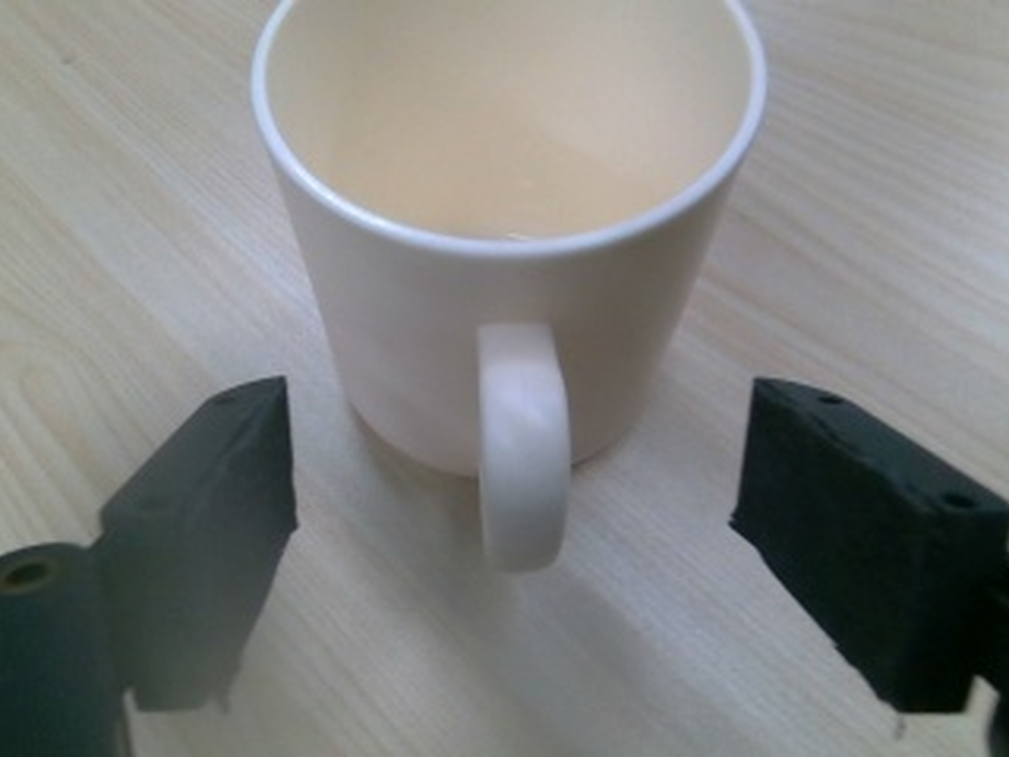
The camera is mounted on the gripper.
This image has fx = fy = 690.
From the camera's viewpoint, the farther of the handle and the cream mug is the cream mug.
